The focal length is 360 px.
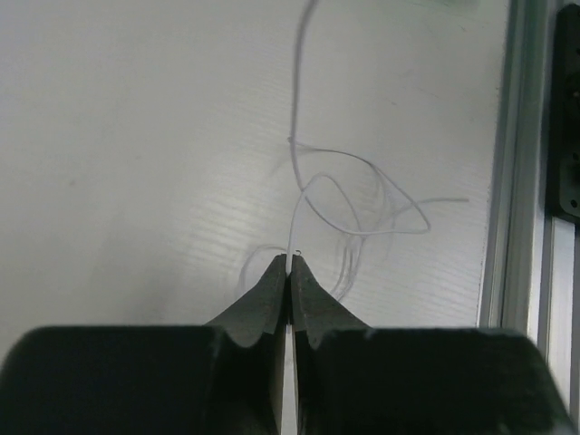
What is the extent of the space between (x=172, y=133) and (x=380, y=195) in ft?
0.439

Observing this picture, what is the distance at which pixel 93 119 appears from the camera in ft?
0.642

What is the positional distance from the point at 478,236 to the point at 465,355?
243mm

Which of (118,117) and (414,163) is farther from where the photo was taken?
(414,163)

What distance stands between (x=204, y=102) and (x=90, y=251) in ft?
0.348

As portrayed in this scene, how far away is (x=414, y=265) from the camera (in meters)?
0.229

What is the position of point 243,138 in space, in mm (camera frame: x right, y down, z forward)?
(-29, -52, 216)

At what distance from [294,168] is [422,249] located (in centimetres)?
10.0

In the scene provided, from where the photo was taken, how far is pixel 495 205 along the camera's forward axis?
256mm

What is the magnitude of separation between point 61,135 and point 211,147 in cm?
8.0

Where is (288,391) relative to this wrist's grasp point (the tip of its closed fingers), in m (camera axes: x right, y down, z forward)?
(0.001, 0.035, -0.039)

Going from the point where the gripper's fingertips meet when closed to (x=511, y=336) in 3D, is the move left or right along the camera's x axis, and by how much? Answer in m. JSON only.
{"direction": "right", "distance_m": 0.023}

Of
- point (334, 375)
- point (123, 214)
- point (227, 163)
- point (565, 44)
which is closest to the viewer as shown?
point (334, 375)

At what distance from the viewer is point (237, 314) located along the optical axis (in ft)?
0.282

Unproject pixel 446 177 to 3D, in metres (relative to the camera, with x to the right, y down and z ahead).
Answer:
(0.108, -0.032, 0.249)

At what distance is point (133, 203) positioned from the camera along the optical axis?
0.193 metres

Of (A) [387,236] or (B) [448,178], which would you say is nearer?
(A) [387,236]

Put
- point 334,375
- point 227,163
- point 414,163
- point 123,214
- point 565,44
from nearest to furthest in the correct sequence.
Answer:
point 334,375
point 123,214
point 227,163
point 414,163
point 565,44

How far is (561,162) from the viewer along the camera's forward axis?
0.270 meters

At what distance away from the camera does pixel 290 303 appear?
0.320ft

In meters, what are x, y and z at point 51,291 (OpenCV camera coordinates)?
(-0.120, 0.034, 0.175)

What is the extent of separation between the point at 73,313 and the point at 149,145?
9.6 cm

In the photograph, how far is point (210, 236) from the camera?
0.655 feet

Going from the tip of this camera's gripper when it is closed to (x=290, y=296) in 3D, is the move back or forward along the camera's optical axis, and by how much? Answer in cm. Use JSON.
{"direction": "back", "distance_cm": 4.8}

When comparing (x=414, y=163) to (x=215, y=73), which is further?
(x=414, y=163)

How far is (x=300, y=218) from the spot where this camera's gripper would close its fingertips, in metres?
0.069

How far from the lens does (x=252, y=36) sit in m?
0.231
